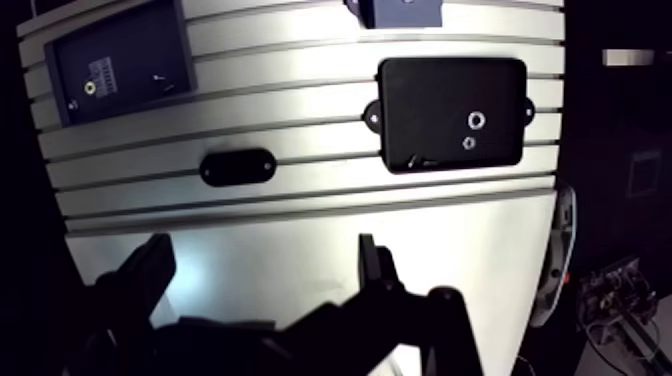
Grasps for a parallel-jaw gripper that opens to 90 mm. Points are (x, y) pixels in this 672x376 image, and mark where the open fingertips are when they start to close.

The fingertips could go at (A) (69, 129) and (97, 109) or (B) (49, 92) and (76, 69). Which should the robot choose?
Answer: B

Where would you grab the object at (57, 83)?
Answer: [[48, 80], [78, 83]]

